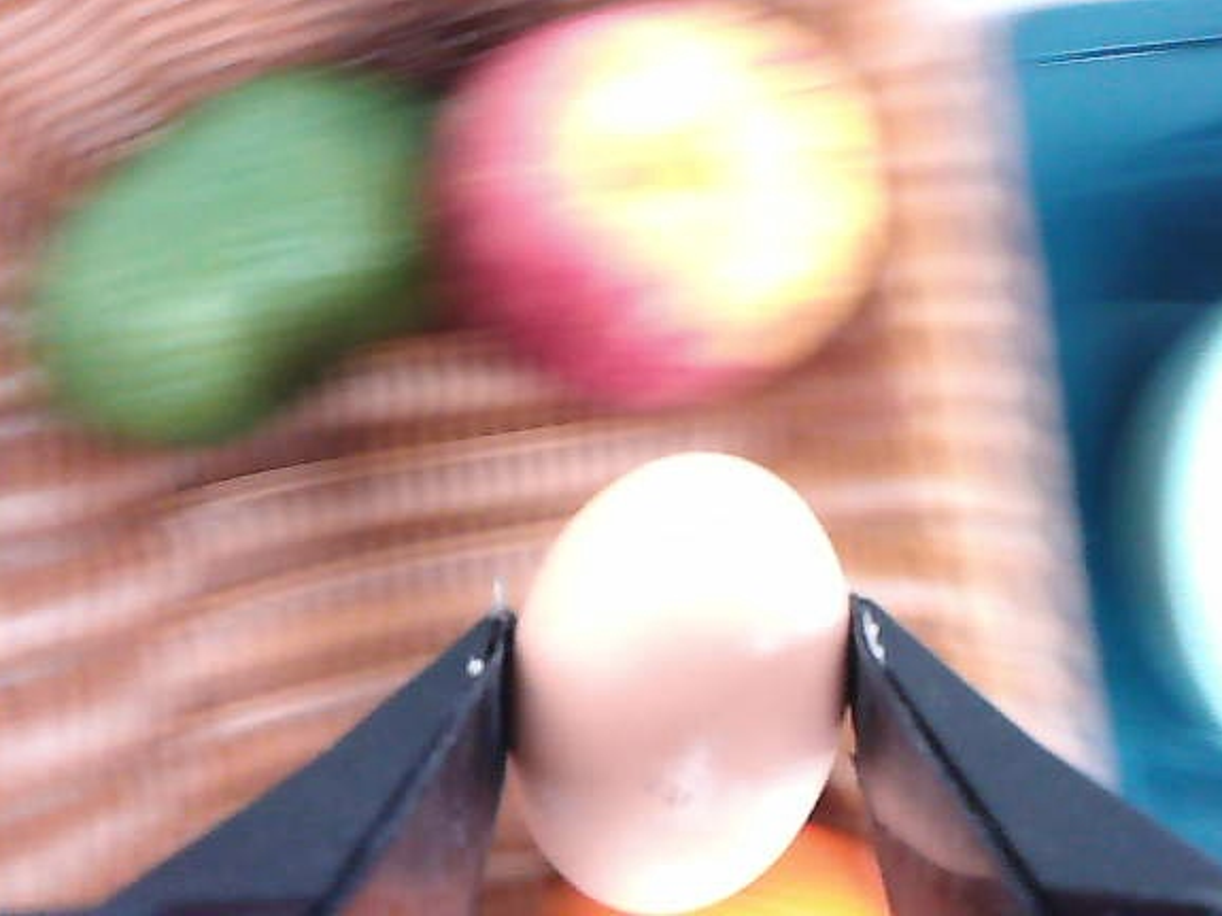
Before I do anything, I need to know how wide the green fruit seen at 217,279 is. Report lengths in cm. Tell me briefly. It measures about 5 centimeters.
How far does the green fruit seen at 217,279 extend at its longest, in cm? Tell me briefly. About 8 centimeters, I think.
distance camera the apple seen at 662,205
Report lengths in cm. Tell me briefly. 16 centimeters.
Using depth, how far is the egg seen at 681,685 from the apple seen at 662,205, in cm? Tell me briefly. Close to 8 centimeters.
Compute the depth of the egg seen at 681,685 in camera coordinates. Report lengths in cm. Tell me briefly. 10 centimeters from the camera.
